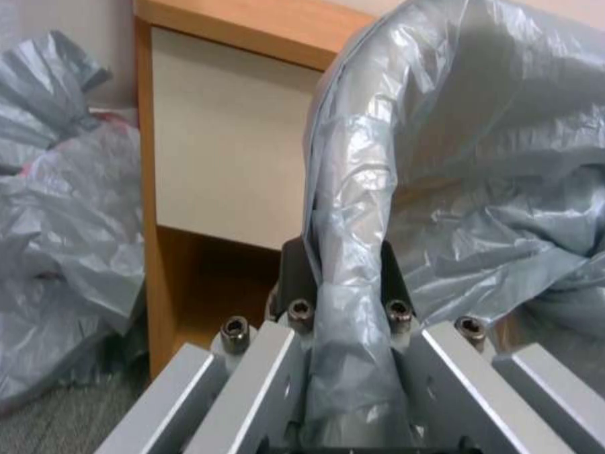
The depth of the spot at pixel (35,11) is 0.74 m.
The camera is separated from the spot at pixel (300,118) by 0.29 m.
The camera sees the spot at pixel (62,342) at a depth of 0.43 m.
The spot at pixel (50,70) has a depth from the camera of 0.60 m.
